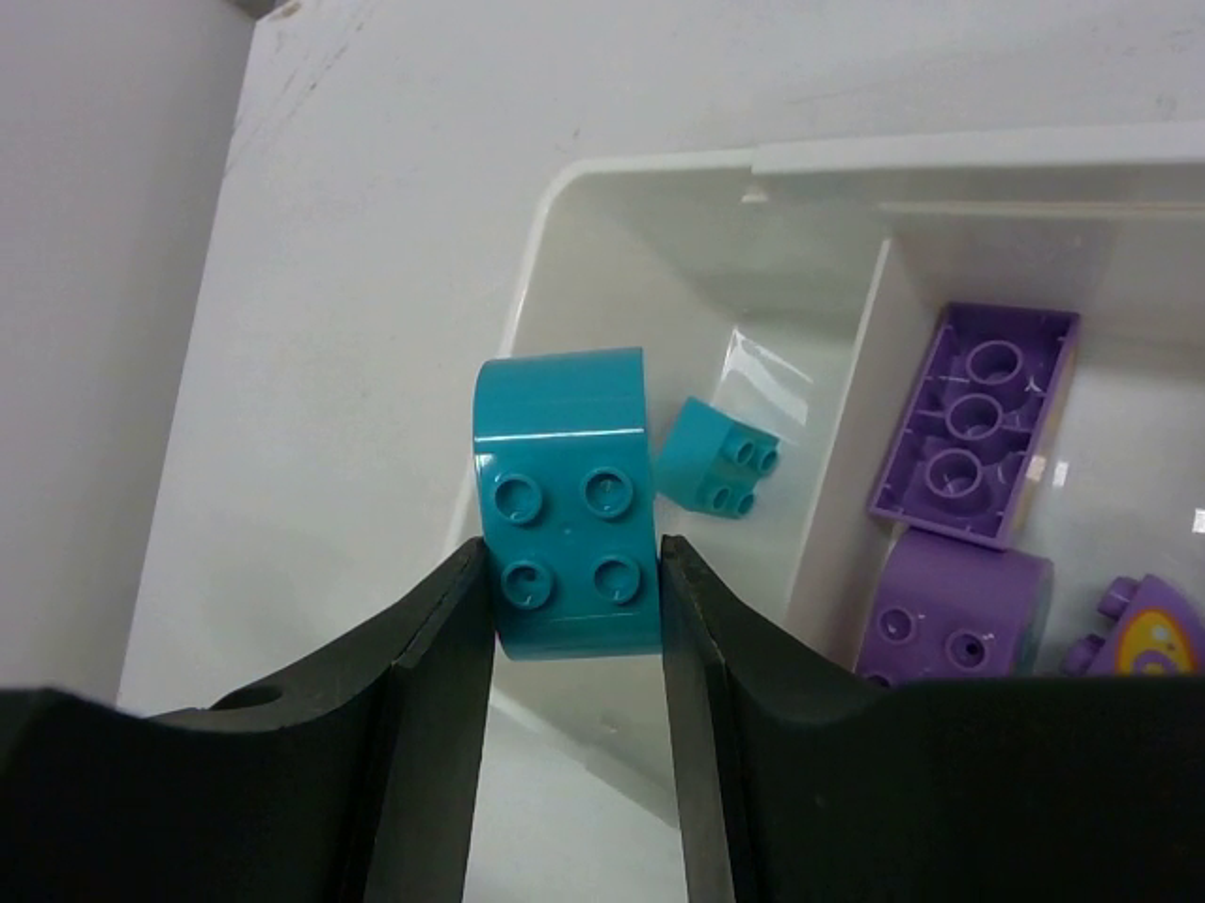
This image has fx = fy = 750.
How long do you think the purple lego at (x=998, y=362) is? [centimeters] Format: JSON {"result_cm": 6.1}
Width across the purple lego at (x=998, y=362), please. [centimeters] Format: JSON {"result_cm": 3.2}
Could you estimate how far the white tray at (x=780, y=277) is from the camera? [centimeters] Format: JSON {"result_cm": 21.5}
How far away from the viewer does the purple lego at (x=998, y=362) sit? [centimeters] Format: JSON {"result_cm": 18.9}
